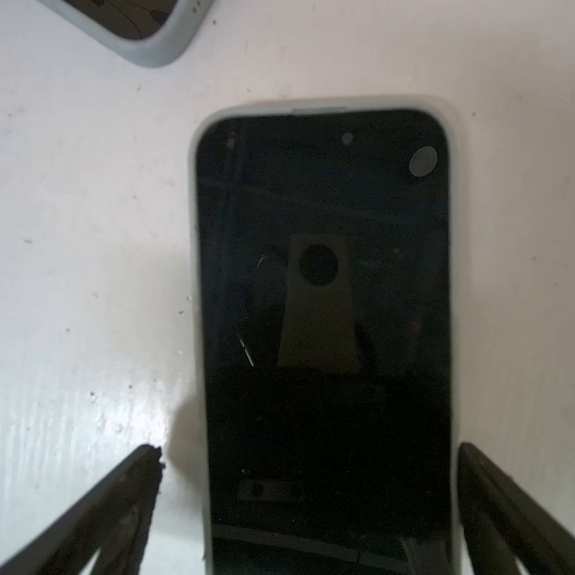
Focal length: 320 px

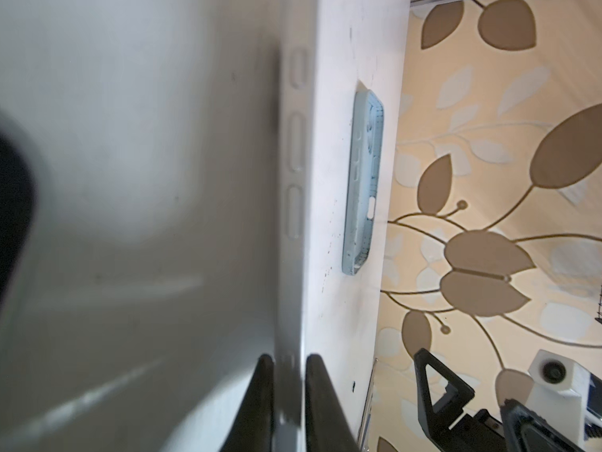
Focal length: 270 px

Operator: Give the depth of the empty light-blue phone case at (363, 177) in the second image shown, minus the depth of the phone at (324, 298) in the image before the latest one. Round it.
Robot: 14 cm.
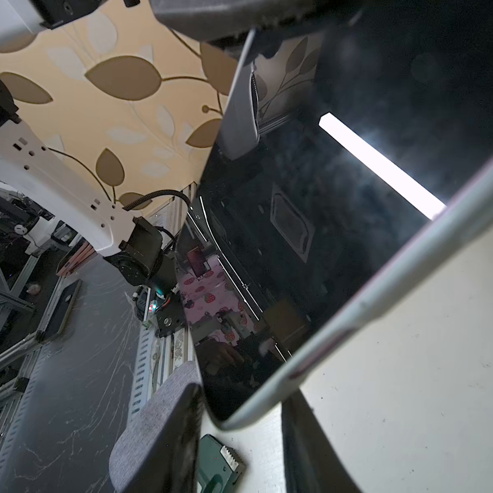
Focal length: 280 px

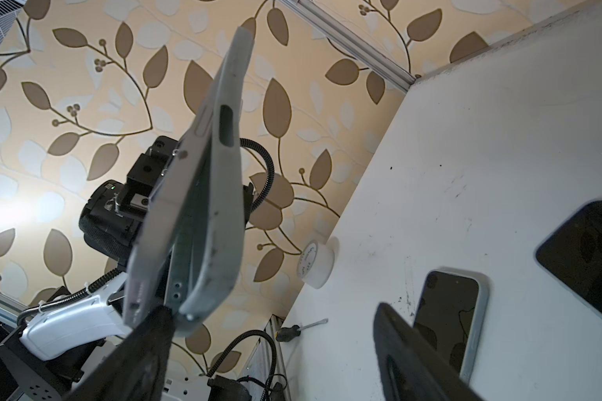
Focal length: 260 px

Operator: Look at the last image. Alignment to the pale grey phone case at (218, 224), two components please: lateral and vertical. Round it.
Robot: Left: 1 cm, up: 4 cm.
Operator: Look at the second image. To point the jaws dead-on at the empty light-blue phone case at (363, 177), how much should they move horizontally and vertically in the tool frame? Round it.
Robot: Right: 7 cm, up: 1 cm.
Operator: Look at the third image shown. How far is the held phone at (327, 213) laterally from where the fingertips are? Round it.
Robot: Right: 2 cm.
